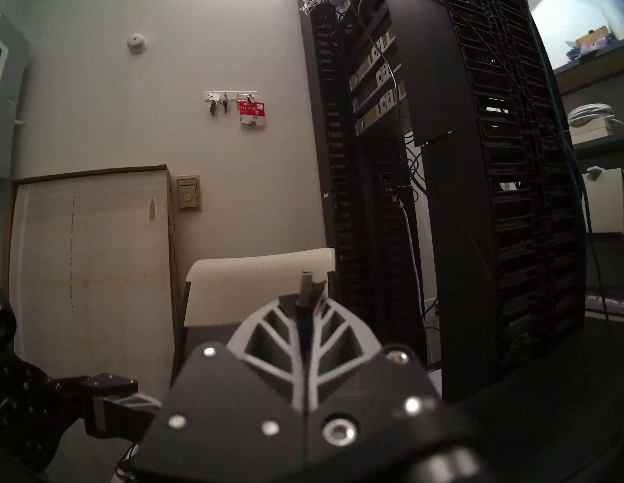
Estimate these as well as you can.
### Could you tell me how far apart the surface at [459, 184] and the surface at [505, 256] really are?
Looks like 135mm.

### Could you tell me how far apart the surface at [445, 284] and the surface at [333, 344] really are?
Estimated: 469mm.

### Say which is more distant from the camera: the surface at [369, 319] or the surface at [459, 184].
The surface at [369, 319] is deeper.

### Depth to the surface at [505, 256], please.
The camera is 392mm from the surface at [505, 256].

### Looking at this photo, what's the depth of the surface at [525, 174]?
Around 407mm.

